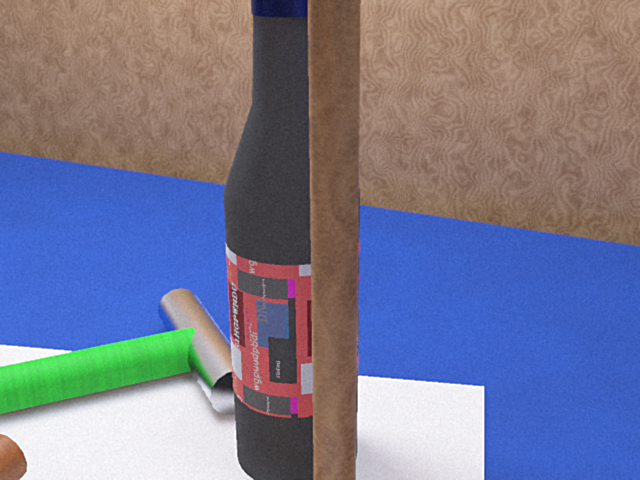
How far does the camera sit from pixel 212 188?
0.812 m

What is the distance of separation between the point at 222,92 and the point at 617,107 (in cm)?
35.9

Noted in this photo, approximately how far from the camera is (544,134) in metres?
0.703

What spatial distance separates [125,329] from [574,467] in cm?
28.8

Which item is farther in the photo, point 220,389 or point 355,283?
point 220,389

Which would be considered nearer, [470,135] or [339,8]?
[339,8]

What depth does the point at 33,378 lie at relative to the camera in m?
0.457

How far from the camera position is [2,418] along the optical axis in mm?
460

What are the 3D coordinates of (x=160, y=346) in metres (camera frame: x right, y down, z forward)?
(-0.090, 0.060, 0.484)

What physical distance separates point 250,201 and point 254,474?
0.452 ft

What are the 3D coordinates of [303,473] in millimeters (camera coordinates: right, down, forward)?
(-8, 108, 400)

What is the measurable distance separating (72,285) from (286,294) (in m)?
0.299

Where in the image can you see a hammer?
(131, 361)

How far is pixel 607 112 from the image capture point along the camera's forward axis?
67.6 cm

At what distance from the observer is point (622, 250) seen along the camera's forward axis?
2.187ft

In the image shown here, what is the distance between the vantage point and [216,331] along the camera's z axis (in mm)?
496

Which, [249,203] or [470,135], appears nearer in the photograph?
[249,203]

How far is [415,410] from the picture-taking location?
46.4 cm
